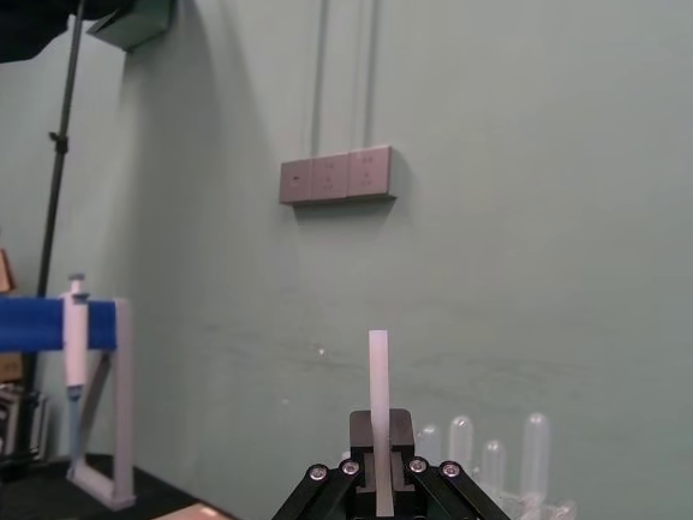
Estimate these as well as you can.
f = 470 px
From the camera's viewpoint, the closer of the spot at 320,297 and the spot at 93,417 is the spot at 93,417.
The estimated distance from the spot at 320,297 to the spot at 189,19 is 93.9 centimetres.
When the spot at 189,19 and the spot at 183,405 are compared by distance to the camera, the closer is the spot at 183,405.
The spot at 358,504 has a depth from the camera of 14.5 centimetres.
The distance between the camera and the spot at 341,94 comes out to 94.8 centimetres.
